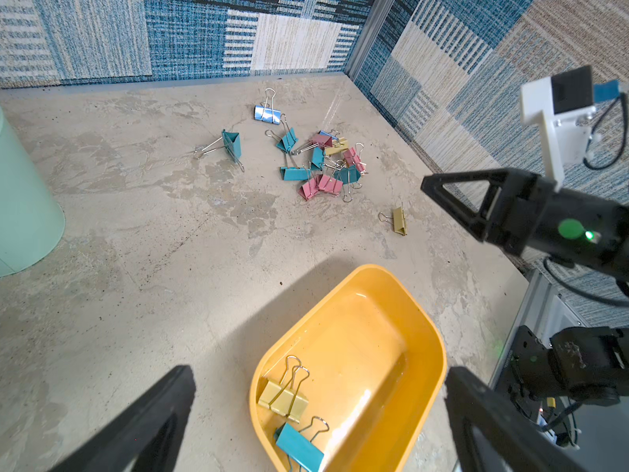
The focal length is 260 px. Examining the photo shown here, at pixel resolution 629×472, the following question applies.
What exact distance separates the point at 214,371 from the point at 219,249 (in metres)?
0.140

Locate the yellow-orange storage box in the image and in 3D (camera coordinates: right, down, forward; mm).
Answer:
(427,334), at (155, 126, 359)

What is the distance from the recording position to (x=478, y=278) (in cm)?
54.3

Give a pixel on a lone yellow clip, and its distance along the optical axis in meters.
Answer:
(398,220), 0.522 meters

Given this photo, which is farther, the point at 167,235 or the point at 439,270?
the point at 439,270

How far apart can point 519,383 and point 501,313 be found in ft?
0.405

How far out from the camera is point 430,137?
0.697m

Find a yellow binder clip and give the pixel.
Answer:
(282, 398)

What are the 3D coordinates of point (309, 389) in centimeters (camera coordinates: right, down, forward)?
(-0.6, 17.2, 32.1)

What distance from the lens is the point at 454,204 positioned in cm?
26.4

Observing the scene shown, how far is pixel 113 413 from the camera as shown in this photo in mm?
251

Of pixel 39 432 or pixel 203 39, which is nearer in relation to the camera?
pixel 39 432

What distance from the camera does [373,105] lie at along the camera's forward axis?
2.580ft

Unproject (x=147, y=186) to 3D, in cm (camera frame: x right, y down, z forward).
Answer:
(-22.7, -6.4, 36.5)

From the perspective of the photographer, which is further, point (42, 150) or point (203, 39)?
point (203, 39)

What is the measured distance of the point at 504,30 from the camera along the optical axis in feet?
1.679

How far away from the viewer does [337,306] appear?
38.6 centimetres

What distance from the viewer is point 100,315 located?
0.920 ft

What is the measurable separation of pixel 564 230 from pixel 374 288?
0.750ft

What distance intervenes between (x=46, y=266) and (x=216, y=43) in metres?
0.438
